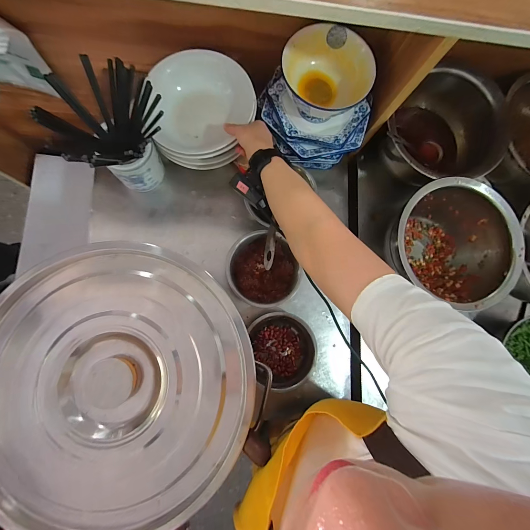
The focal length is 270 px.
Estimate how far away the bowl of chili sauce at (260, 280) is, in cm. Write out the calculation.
Edges: (263, 229), (263, 307)
Physical size ≈ 17.0 cm
Size in the image = 307 - 229 = 78 px
Depth = focal length · physical size / size in the image = 270 · 17.0 / 78 = 58.8 cm
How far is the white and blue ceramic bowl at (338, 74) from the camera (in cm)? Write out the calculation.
Edges: (323, 22), (323, 118)
Physical size ≈ 18.5 cm
Size in the image = 118 - 22 = 96 px
Depth = focal length · physical size / size in the image = 270 · 18.5 / 96 = 52.0 cm
